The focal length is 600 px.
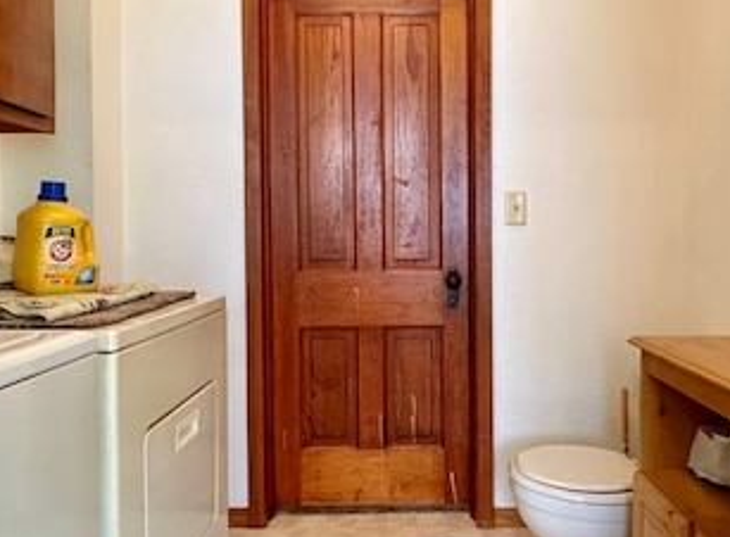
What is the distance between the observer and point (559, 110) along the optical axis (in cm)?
216

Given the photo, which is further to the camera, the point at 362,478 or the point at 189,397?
the point at 362,478

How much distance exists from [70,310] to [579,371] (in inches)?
66.7

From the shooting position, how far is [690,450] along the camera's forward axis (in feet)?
4.62

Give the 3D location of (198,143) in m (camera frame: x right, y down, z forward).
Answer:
(-0.59, -0.44, 2.23)

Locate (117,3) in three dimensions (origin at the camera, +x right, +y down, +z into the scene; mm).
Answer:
(-854, -920, 2201)

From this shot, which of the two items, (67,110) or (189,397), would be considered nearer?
(189,397)

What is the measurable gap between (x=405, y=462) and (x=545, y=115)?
4.59ft

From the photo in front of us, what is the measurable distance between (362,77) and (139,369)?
1496 mm

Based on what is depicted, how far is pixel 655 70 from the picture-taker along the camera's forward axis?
6.99ft

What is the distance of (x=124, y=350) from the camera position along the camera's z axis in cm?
110

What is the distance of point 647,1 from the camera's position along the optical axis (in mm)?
2130

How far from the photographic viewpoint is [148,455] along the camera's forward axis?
1205 mm

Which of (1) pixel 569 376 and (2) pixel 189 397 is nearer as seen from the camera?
(2) pixel 189 397

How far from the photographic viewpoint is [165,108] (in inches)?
87.9

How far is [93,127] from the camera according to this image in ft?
6.70

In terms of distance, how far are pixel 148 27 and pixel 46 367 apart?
1691 mm

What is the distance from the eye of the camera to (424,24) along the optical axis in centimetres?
227

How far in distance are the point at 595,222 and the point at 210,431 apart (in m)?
1.49

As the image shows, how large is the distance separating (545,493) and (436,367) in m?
0.81

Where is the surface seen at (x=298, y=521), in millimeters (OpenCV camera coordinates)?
(-240, 952, 2231)
